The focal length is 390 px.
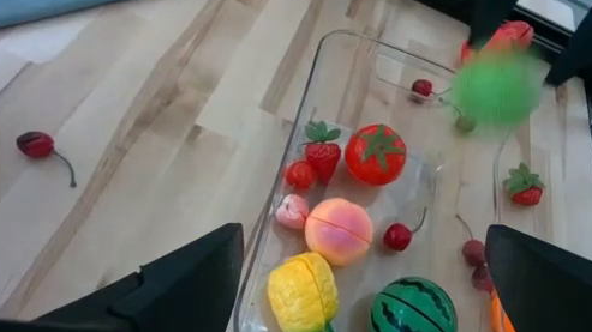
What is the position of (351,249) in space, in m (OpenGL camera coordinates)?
(0.041, -0.062, -0.285)

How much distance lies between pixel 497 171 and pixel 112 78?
400 mm

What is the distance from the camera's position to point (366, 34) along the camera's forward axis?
0.473 meters

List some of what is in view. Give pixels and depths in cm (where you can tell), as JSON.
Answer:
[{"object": "tomato", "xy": [376, 152], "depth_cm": 32.7}, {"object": "clear tupperware", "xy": [352, 91]}, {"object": "yellow fruit", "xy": [303, 293], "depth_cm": 25.8}, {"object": "striped melon", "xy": [416, 319], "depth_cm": 25.4}]

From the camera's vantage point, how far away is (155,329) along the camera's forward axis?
0.213 ft

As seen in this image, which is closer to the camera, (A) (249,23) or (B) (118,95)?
(B) (118,95)

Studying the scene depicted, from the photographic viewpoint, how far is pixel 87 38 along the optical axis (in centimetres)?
37.7

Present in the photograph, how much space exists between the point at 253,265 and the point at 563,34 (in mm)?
559

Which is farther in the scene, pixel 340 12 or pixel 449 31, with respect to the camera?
pixel 449 31

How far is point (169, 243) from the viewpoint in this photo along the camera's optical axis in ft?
0.993

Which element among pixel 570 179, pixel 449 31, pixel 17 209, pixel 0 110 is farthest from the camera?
pixel 449 31

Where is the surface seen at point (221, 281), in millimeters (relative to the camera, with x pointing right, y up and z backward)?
(-17, -27, -91)

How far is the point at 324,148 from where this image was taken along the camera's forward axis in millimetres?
338

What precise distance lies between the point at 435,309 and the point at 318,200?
135mm

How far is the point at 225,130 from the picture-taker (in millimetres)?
362

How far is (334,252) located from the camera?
0.929ft

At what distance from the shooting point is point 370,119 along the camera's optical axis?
1.341 ft

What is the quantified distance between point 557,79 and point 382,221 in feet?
0.630
